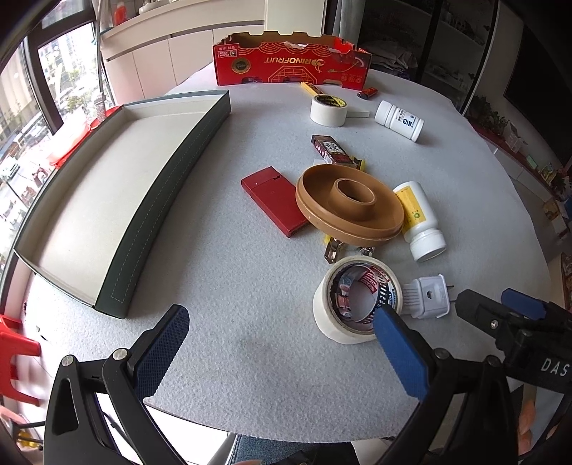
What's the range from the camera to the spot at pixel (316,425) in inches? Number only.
4.0

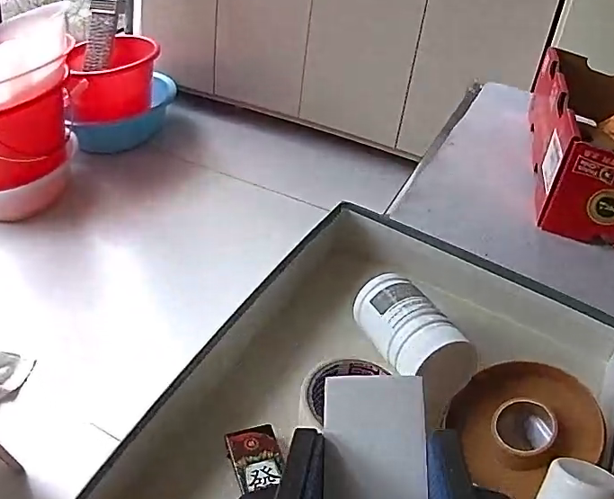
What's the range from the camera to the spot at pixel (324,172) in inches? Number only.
56.6

